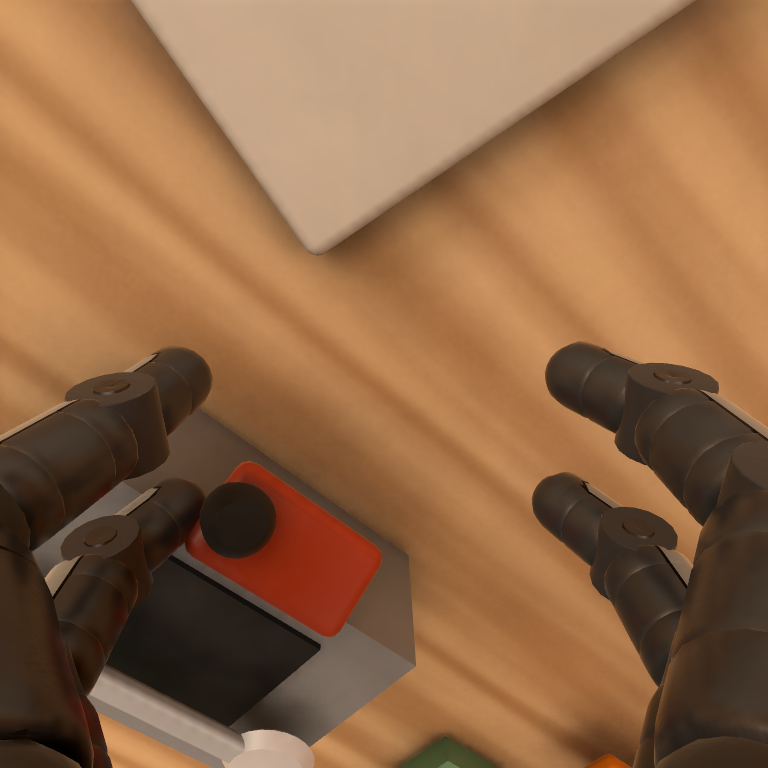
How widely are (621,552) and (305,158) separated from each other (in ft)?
0.41

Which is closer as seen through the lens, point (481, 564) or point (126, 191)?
point (126, 191)

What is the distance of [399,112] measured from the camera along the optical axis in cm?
14.2

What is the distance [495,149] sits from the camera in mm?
161

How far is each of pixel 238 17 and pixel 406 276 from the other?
8.4cm

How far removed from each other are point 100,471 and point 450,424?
0.435 feet

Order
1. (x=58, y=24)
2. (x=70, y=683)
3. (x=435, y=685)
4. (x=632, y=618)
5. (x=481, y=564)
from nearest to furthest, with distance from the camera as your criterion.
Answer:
(x=70, y=683), (x=632, y=618), (x=58, y=24), (x=481, y=564), (x=435, y=685)

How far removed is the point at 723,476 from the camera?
3.11 inches

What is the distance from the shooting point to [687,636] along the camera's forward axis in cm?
5.5

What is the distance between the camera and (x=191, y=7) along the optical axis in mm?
132

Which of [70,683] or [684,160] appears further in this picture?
[684,160]

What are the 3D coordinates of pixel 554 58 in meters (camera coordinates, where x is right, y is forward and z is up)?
(0.044, 0.137, 0.084)

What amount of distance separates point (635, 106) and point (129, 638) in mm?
224

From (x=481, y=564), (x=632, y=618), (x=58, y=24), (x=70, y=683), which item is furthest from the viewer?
(x=481, y=564)

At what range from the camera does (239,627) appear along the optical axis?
6.53 inches

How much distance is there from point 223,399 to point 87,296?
56mm

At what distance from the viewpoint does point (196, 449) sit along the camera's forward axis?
177mm

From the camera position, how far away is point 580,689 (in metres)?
0.26

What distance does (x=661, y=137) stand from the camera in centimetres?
16.0

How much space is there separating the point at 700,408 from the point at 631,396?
14 mm

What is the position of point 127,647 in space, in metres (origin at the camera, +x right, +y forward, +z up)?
(-0.082, 0.169, -0.084)

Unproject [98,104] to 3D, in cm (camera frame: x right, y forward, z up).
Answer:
(-8.4, 15.6, 8.2)

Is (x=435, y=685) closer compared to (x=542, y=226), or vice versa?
(x=542, y=226)
